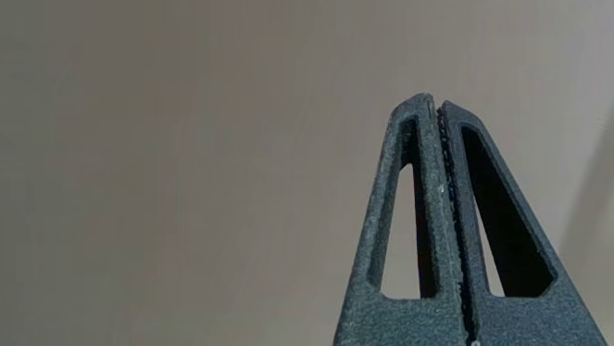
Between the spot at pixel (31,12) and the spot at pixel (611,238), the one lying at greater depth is the spot at pixel (611,238).
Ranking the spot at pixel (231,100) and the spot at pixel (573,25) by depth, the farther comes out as the spot at pixel (231,100).
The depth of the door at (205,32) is 421 mm.
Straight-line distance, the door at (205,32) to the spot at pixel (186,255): 249 mm.
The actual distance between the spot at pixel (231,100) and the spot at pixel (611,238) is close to 369 mm.
